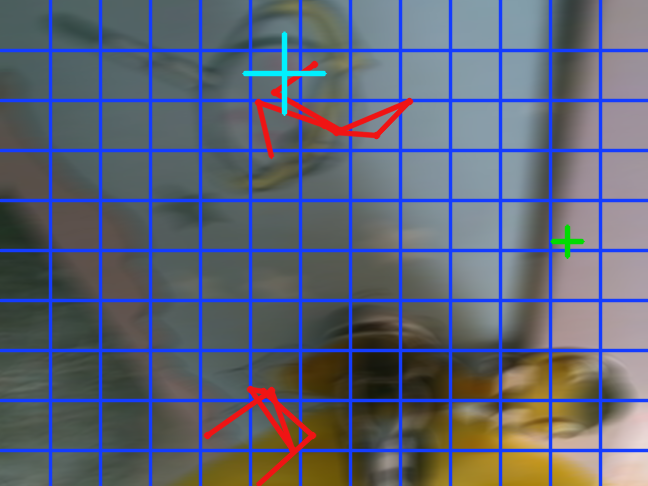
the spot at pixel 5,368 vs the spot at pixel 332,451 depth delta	2.7 centimetres.
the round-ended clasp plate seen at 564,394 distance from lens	7.8 centimetres.
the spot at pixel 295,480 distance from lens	7.4 centimetres.
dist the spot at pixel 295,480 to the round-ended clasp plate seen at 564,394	3.4 centimetres.
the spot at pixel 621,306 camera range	6.3 centimetres.
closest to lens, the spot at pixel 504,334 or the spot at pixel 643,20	The spot at pixel 643,20.
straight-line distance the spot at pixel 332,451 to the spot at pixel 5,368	6.0 centimetres.
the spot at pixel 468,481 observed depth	7.2 centimetres.
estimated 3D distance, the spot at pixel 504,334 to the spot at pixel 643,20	3.9 centimetres.
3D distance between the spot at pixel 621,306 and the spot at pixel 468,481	2.6 centimetres.
